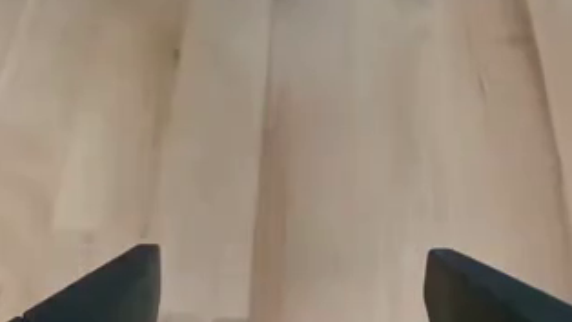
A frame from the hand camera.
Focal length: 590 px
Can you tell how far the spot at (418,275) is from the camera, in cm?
It's about 25.2 centimeters away.

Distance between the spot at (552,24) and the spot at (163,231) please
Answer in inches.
About 9.0 inches apart.

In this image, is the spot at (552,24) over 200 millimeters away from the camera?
Yes

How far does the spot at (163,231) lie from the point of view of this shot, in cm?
That's 25.9 centimeters.

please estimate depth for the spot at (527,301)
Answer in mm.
The spot at (527,301) sits about 84 millimeters away.

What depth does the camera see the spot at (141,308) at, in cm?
9.0 centimeters.

